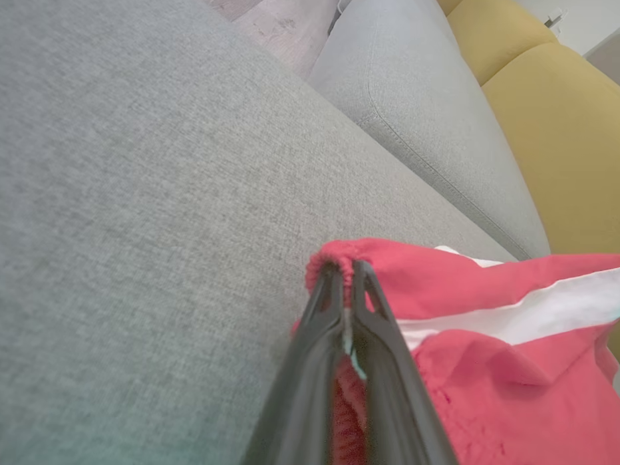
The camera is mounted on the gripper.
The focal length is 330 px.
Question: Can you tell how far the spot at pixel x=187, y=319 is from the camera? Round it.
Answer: approximately 10 centimeters

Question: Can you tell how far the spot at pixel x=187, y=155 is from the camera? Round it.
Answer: approximately 13 centimeters

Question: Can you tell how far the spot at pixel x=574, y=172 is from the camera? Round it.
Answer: approximately 74 centimeters

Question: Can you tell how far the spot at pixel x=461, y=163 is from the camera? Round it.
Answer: approximately 50 centimeters

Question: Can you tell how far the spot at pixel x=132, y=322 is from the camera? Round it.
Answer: approximately 9 centimeters

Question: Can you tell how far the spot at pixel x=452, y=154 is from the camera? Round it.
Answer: approximately 49 centimeters

